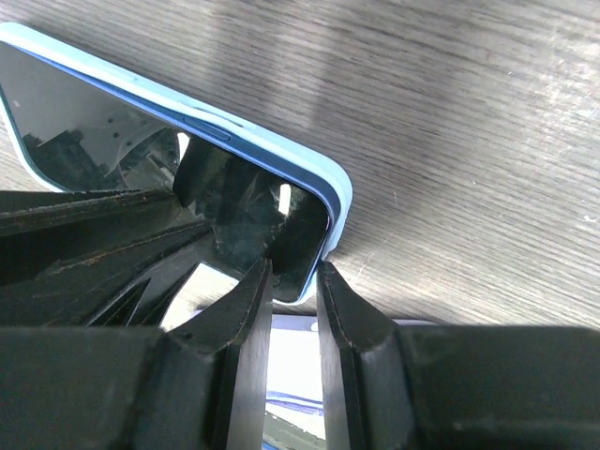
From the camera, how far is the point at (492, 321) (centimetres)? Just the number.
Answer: 14.2
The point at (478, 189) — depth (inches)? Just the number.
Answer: 4.4
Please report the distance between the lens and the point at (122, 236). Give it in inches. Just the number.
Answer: 4.8
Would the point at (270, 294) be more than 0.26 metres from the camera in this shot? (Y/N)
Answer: N
